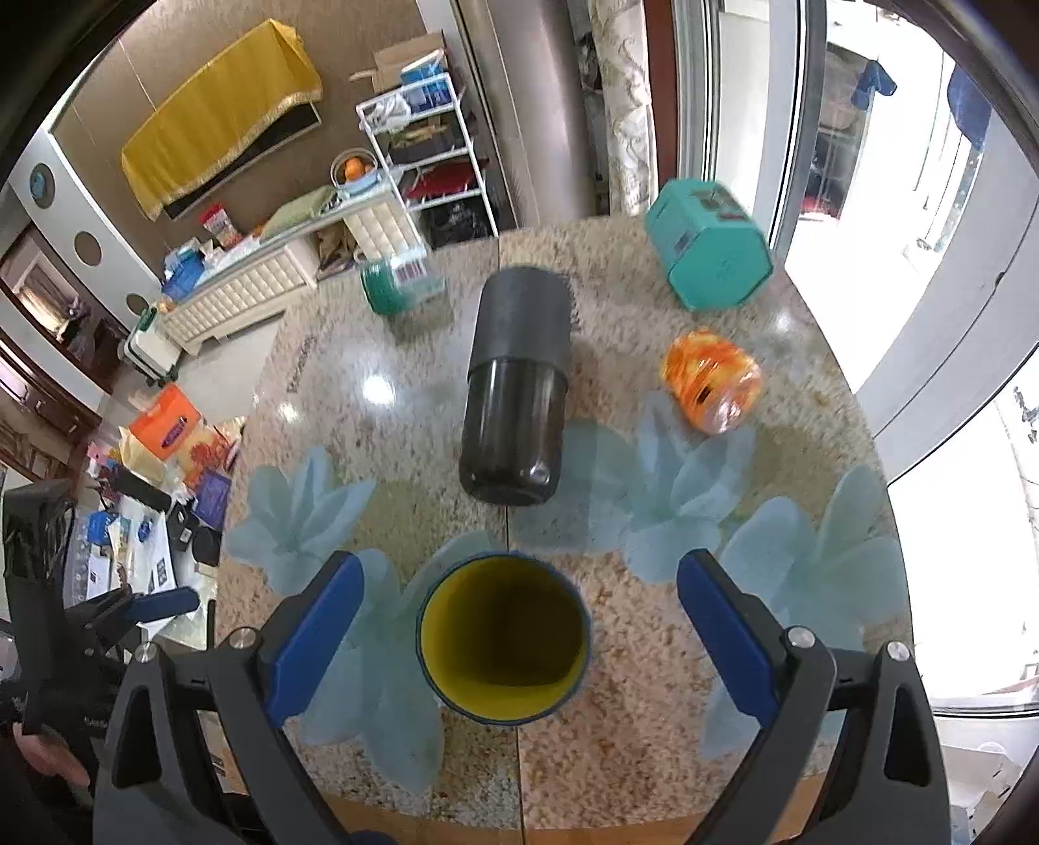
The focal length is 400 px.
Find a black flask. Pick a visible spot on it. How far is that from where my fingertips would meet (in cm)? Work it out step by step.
Where the fingertips would meet: pixel (526, 551), depth ≈ 12.9 cm
Black flask: pixel (510, 459), depth ≈ 24.6 cm
Forward = object depth − fingertip depth = 24.6 − 12.9 = 11.7 cm
Right of the fingertips ≈ -0.9 cm
Down from the fingertips ≈ -2.6 cm
Distance = √(forward² + right² + down²) = √(11.7² + (-0.9)² + (-2.6)²) = 12.0 cm
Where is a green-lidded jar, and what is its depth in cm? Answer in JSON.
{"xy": [398, 283], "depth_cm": 37.2}
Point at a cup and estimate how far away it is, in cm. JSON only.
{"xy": [503, 635], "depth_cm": 23.6}
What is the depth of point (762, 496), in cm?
25.9
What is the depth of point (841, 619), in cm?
20.3
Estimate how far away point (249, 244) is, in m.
1.46
